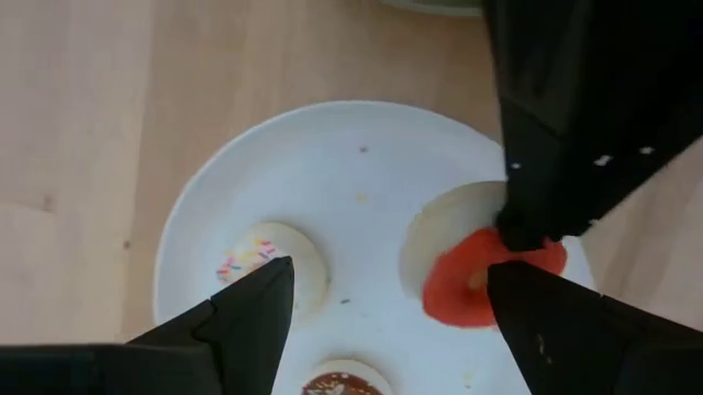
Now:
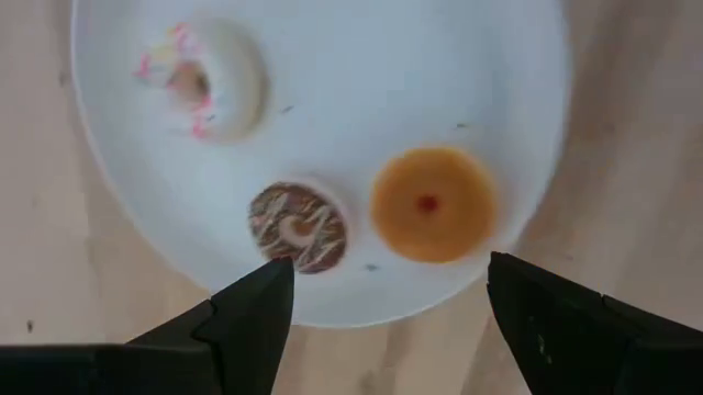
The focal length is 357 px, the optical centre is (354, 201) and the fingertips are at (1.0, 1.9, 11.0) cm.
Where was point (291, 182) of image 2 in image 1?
[346, 373]
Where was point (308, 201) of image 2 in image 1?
[363, 393]
